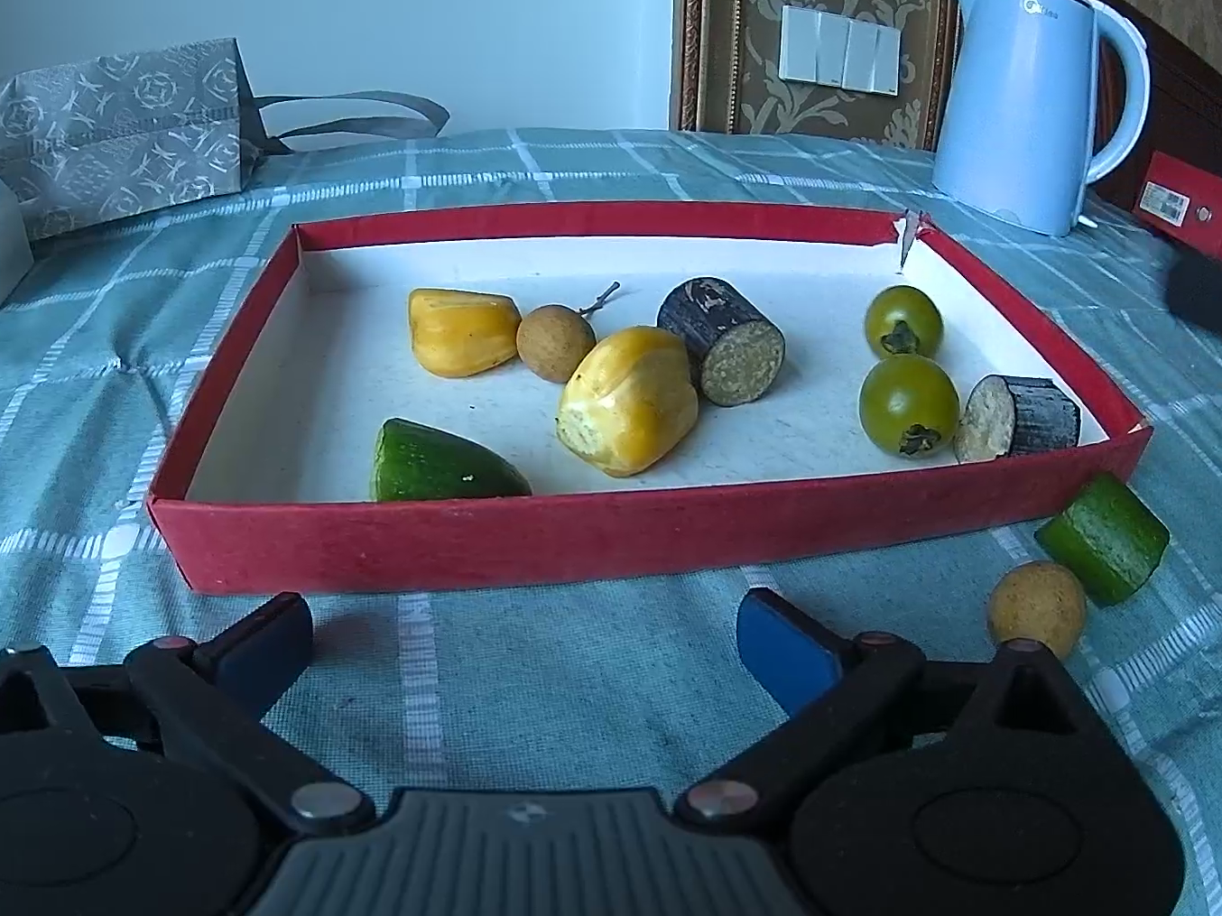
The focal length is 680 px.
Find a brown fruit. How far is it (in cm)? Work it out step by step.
Pixel: (556, 337)
Edge pixels: (531, 369), (574, 310)
Apparent span = √((574 − 531)² + (369 − 310)²) = 73 px
Real span ≈ 2.5 cm
Distance from the camera = focal length × real span / apparent span = 680 × 2.5 / 73 = 23.3 cm
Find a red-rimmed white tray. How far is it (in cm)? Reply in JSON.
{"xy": [741, 508], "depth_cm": 15.0}
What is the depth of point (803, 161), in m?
0.525
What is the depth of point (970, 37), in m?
0.419
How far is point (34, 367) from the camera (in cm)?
25.6
